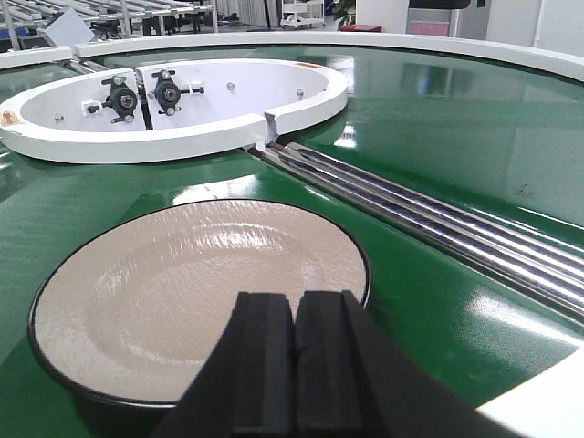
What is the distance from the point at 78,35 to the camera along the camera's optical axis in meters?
1.75

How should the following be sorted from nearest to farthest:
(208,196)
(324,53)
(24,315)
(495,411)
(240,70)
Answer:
1. (495,411)
2. (24,315)
3. (208,196)
4. (240,70)
5. (324,53)

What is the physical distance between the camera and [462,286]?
36.1 centimetres

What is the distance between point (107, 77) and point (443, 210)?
0.81 meters

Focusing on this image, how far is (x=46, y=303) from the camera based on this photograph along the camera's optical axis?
11.29 inches

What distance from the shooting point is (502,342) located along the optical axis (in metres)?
0.31

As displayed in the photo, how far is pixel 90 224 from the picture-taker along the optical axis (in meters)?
0.47

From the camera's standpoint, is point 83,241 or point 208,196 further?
point 208,196

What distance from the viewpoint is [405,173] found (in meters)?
0.56

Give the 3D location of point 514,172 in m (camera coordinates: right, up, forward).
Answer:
(0.269, 0.038, 0.550)

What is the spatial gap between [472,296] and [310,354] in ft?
0.96

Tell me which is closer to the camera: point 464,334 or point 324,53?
point 464,334

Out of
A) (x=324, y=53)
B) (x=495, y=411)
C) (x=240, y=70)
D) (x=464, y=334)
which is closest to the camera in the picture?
(x=495, y=411)

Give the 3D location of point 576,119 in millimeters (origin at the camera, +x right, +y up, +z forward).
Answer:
(450, 136, 720)

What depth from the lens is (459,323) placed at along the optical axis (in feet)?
1.07

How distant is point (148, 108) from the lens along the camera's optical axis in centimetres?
106.3

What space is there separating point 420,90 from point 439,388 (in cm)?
91.4

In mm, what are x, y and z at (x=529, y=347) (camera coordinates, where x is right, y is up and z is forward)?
(158, -95, 303)

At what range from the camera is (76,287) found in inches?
12.18

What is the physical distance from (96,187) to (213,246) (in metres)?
0.25

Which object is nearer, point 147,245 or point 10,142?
point 147,245

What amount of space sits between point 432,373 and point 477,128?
51.2 cm

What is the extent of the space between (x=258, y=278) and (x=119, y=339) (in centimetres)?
10.7
